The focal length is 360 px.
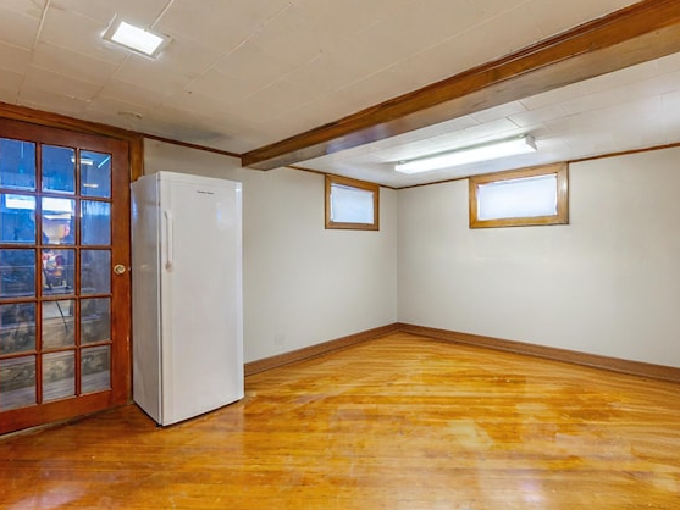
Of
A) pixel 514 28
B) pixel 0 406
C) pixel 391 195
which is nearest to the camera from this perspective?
pixel 514 28

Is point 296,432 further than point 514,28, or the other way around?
point 296,432

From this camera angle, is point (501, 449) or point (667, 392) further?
point (667, 392)

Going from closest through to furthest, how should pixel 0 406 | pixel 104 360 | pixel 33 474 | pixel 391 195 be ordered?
pixel 33 474 → pixel 0 406 → pixel 104 360 → pixel 391 195

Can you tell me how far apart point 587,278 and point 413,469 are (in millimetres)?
3145

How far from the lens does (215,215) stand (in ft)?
9.54

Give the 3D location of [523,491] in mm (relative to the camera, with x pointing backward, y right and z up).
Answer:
(-1964, 985, -1271)

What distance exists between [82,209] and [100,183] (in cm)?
25

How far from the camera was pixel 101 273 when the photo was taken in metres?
2.94

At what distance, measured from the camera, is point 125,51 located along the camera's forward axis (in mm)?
1850

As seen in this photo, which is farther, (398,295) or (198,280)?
(398,295)

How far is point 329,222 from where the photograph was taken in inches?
184

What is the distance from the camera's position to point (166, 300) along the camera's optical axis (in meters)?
2.66

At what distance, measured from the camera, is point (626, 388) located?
339cm

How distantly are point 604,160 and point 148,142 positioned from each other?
15.0 feet

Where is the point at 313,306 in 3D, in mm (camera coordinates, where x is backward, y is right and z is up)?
(-4519, -335, -644)

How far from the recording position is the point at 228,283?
119 inches

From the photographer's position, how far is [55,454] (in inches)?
91.1

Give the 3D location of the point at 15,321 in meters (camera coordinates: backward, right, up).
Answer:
(-2.56, -2.29, -0.47)

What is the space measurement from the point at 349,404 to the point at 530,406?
1487 millimetres

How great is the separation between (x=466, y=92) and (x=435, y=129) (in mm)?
966

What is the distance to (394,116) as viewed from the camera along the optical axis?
2.43 metres

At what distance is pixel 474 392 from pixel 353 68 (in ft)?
9.40
